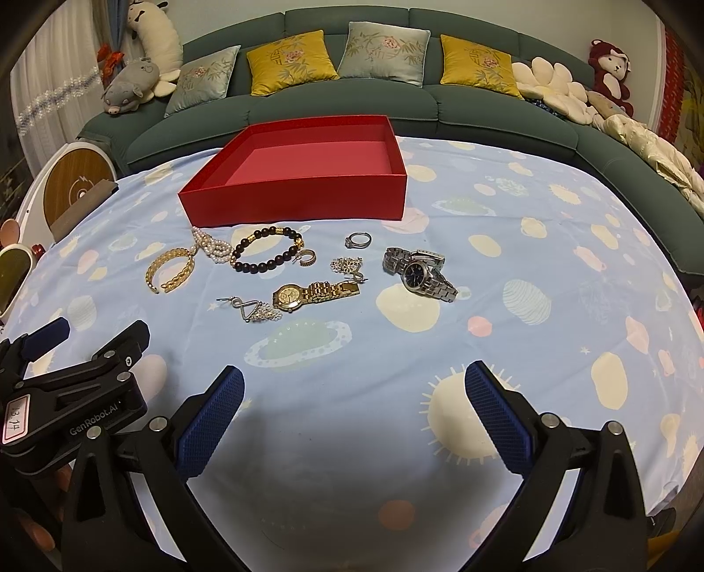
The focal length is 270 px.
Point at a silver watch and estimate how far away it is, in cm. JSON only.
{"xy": [419, 269], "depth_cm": 20.0}
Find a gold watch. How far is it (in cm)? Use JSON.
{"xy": [289, 296], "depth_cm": 20.1}
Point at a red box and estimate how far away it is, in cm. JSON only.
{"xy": [313, 167], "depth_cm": 35.1}
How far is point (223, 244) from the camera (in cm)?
24.3
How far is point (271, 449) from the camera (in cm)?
13.1
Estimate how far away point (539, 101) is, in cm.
85.0
